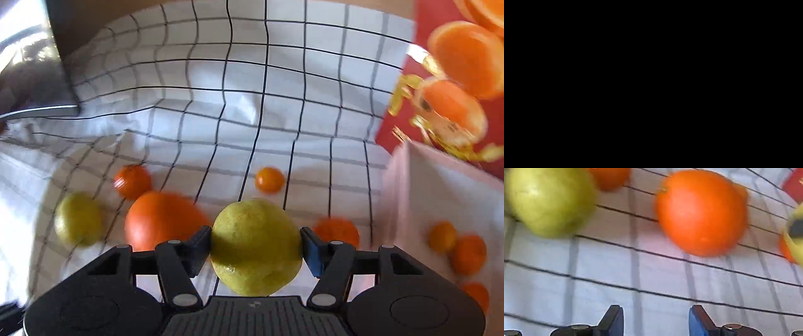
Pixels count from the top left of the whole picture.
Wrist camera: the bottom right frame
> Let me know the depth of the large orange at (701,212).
24.5 cm
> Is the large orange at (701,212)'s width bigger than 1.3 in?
Yes
